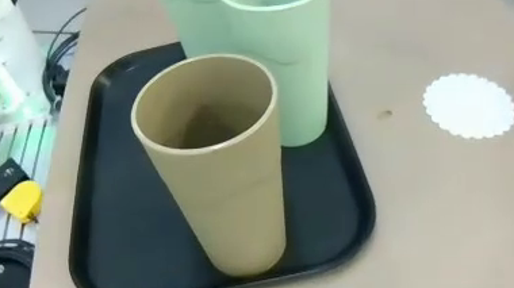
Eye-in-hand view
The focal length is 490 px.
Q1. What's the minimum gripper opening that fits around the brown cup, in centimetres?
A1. 7.4cm.

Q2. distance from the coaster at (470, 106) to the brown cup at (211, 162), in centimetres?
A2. 32.2cm.

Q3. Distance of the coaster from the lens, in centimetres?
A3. 46.6cm.

